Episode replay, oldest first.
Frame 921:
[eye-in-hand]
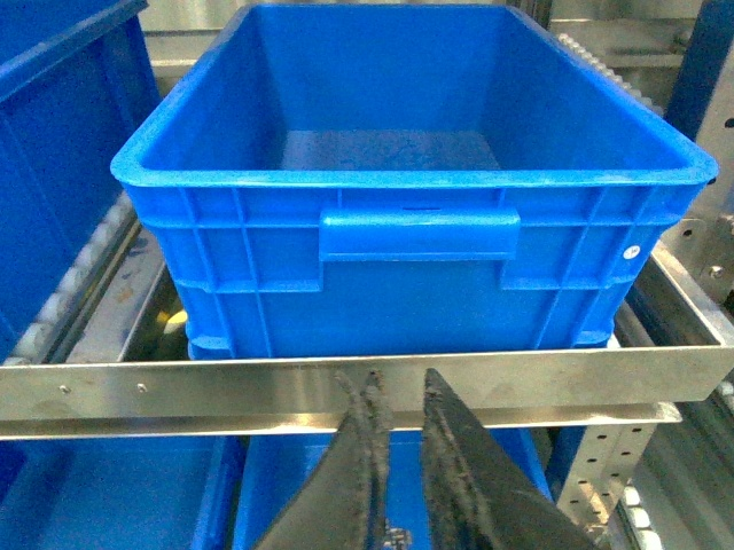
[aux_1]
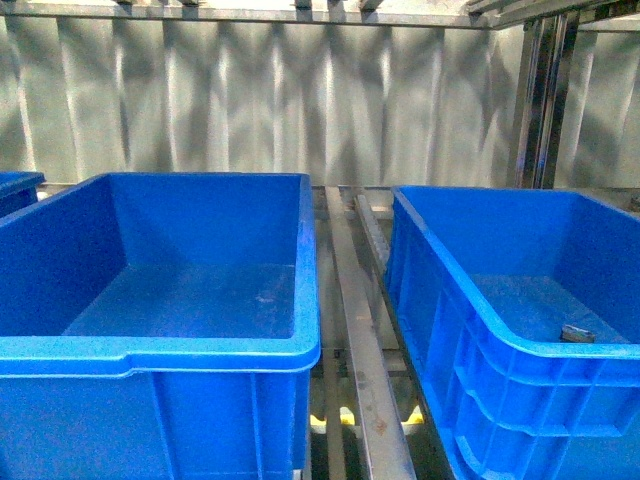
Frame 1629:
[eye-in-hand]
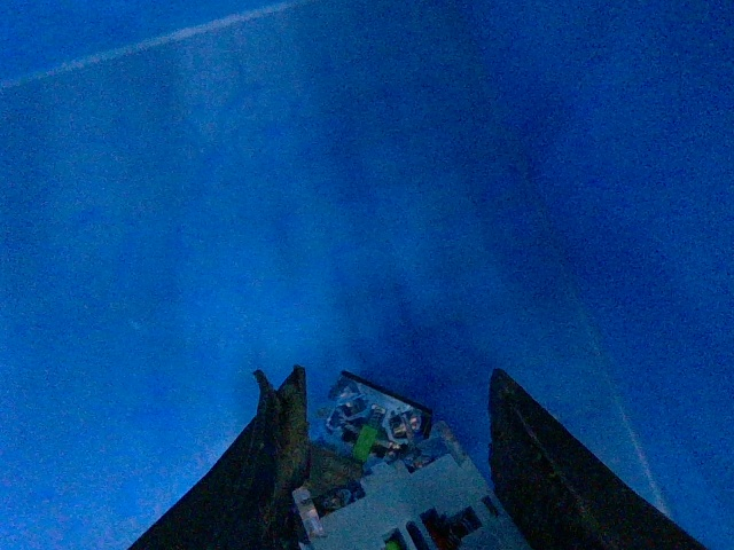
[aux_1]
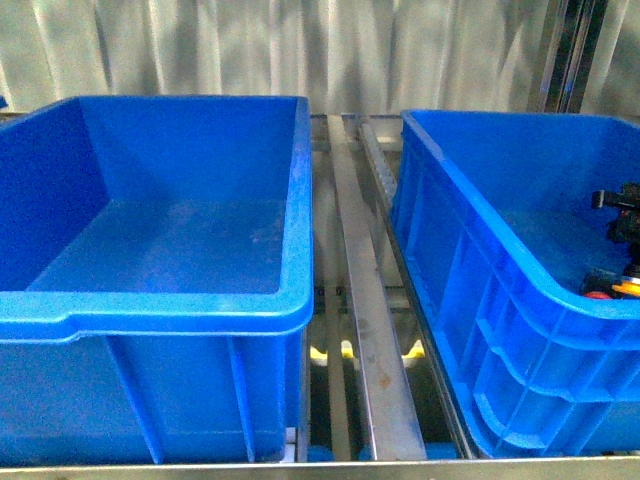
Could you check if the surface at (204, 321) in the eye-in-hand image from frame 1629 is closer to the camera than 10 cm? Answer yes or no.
No.
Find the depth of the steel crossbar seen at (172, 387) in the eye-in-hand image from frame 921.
34.2 cm.
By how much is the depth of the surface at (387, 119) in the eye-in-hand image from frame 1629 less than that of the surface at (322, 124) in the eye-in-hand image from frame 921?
45.4 cm.
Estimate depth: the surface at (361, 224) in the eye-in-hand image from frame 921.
23.9 cm.
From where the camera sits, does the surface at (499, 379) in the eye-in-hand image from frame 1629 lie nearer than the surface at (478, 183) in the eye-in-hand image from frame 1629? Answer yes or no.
Yes.
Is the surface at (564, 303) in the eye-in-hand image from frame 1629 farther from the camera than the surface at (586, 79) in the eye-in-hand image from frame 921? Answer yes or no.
No.
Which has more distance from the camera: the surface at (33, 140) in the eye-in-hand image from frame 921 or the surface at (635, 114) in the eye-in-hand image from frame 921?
The surface at (33, 140) in the eye-in-hand image from frame 921.
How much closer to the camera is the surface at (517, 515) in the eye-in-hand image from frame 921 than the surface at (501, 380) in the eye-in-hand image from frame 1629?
3.0 cm.
